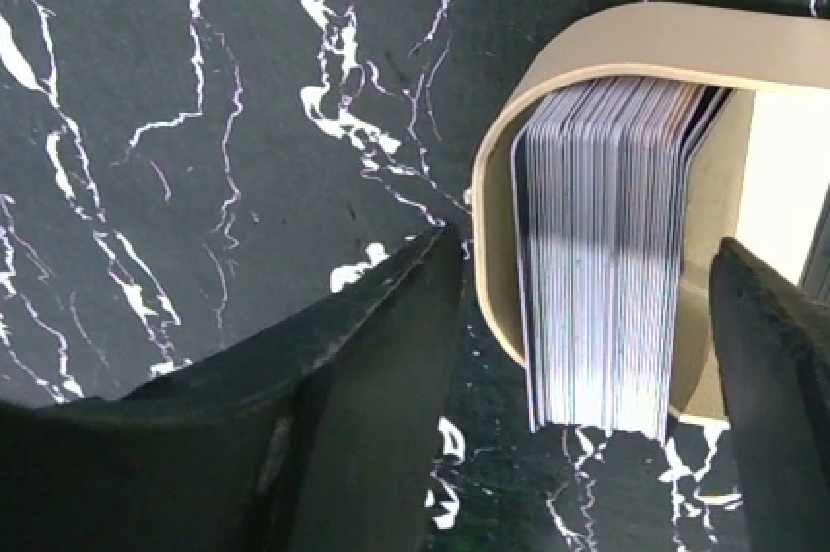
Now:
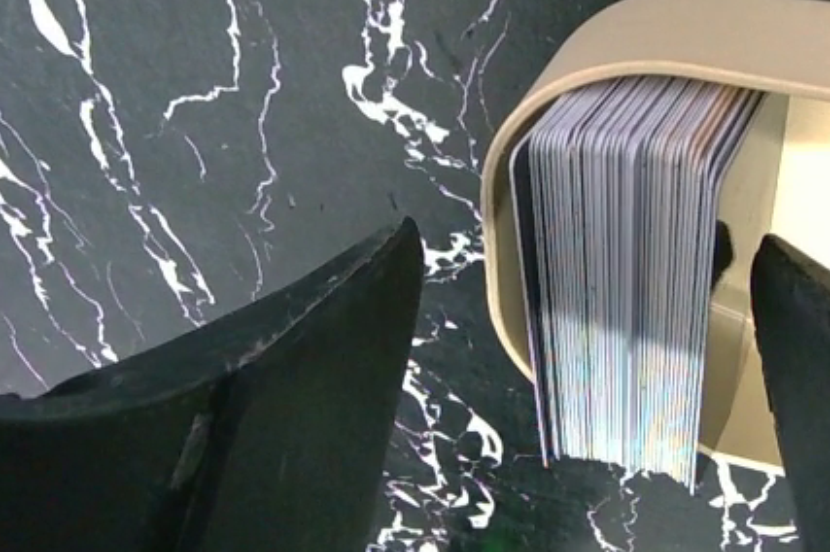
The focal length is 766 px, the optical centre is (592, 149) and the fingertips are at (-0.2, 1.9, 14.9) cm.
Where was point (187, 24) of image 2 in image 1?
[153, 56]
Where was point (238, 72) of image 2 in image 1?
[201, 98]
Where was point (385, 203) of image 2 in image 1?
[344, 212]
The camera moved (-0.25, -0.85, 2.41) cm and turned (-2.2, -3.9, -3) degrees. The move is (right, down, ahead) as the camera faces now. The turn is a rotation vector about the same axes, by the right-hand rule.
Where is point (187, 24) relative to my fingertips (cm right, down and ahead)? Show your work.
Match in image 1: (153, 56)
Lens distortion: small
Corrected for the turn = (153, 56) rotated by (2.2, 3.9, 3) degrees = (223, 9)
Shift in x = 223 - 187 = 36 px
Pixels from centre = 223 - 592 = -369 px
Depth = (focal length × move right - pixels from centre × move ahead) / shift = (766 × (-0.25) - (-369) × 2.41) / 36 = (-191.5 - (-889.29)) / 36 = 697.79 / 36 = 19.4 cm
Right of the camera = (x - centre x) × depth / focal length = (187 - 592) × 19.4 / 766 = -10.3 cm
Down from the camera = (y - centre y) × depth / focal length = (24 - 149) × 19.4 / 766 = -3.2 cm
From the fingertips = (right, down, depth) - fingertips = (-10.3, -3.2, 19.4) - (-0.2, 1.9, 14.9) = (-10.1, -5.1, 4.5) cm
Is that point where the fingertips would close? no
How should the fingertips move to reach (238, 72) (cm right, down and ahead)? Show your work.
Match in image 1: (201, 98)
Lens distortion: small
Corrected for the turn = (201, 98) rotated by (2.2, 3.9, 3) degrees = (267, 52)
Shift in x = 267 - 238 = 29 px
Pixels from centre = 267 - 592 = -325 px
Depth = (focal length × move right - pixels from centre × move ahead) / shift = (766 × (-0.25) - (-325) × 2.41) / 29 = (-191.5 - (-783.25)) / 29 = 591.75 / 29 = 20.4 cm
Right of the camera = (x - centre x) × depth / focal length = (238 - 592) × 20.4 / 766 = -9.4 cm
Down from the camera = (y - centre y) × depth / focal length = (72 - 149) × 20.4 / 766 = -2.1 cm
From the fingertips = (right, down, depth) - fingertips = (-9.4, -2.1, 20.4) - (-0.2, 1.9, 14.9) = (-9.2, -4.0, 5.5) cm
Is that point where the fingertips would close? no
